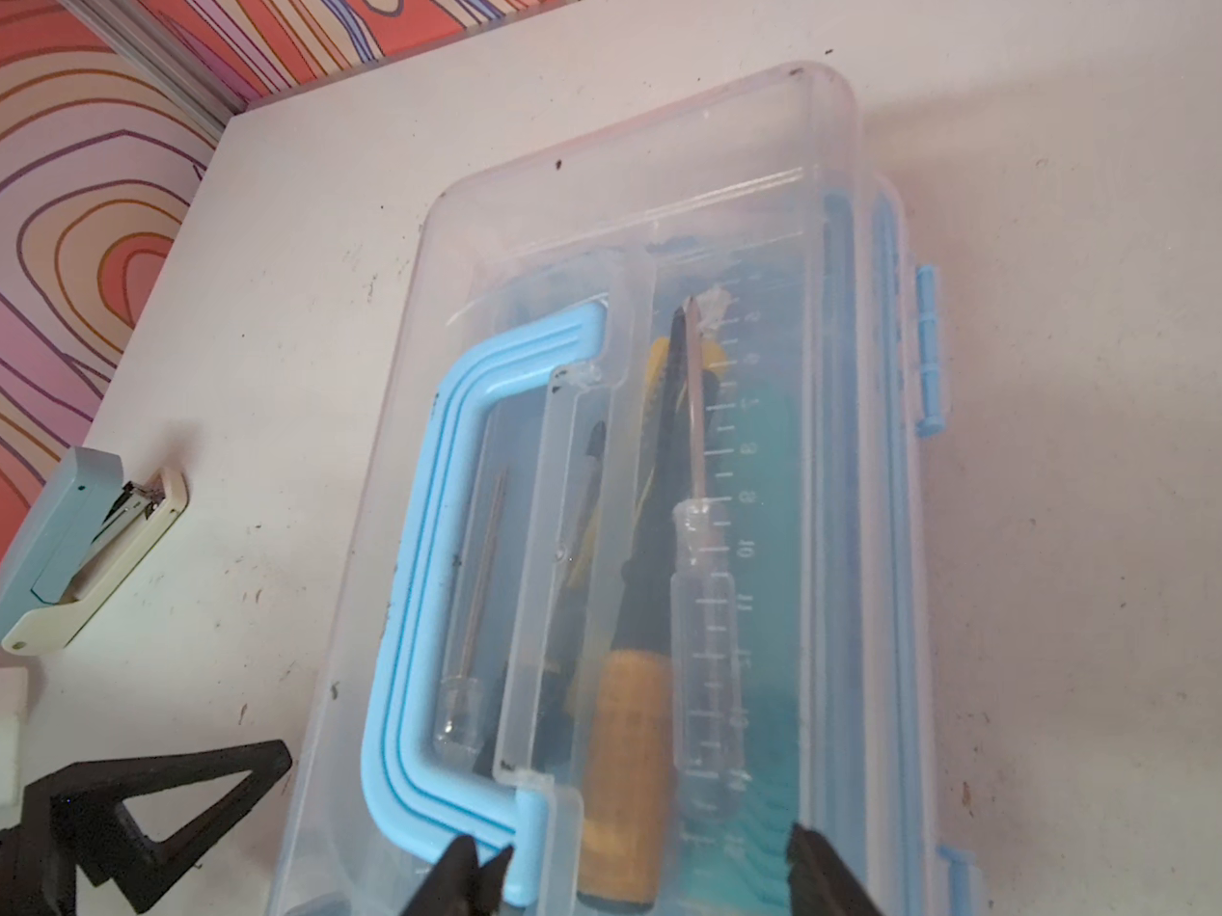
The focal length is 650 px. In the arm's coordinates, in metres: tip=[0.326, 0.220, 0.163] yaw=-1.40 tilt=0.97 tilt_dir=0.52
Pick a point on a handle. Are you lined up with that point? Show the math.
Handle: pixel (427, 565)
Going straight down, the gripper lands at: (815, 830)
Offset right in the image ≈ -0.066 m
Offset up in the image ≈ 0.061 m
Image right, in the arm's axes = (cos(yaw), sin(yaw)) = (cos(-1.40), sin(-1.40)) = (0.170, -0.985)
Image up, in the arm's axes = (-sin(yaw), cos(yaw)) = (0.985, 0.170)
Move = offset right × image right + offset up × image up = -0.066 × (0.170, -0.985) + 0.061 × (0.985, 0.170) = (0.049, 0.075) m
Goal = tip + move = (0.326, 0.220) + (0.049, 0.075) = (0.375, 0.295) m
Distance to move = √(0.049² + 0.075²) = 0.090 m
Lined up (within 0.02 m)? 0.090 ≥ 0.02, so no
